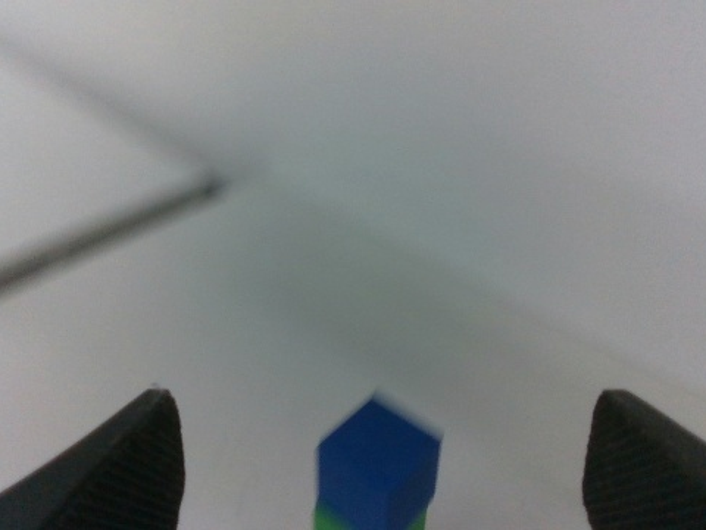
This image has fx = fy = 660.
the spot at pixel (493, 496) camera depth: 50.6 cm
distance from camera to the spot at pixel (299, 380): 59.8 cm
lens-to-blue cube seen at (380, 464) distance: 34.0 cm
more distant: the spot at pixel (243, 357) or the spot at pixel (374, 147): The spot at pixel (374, 147)
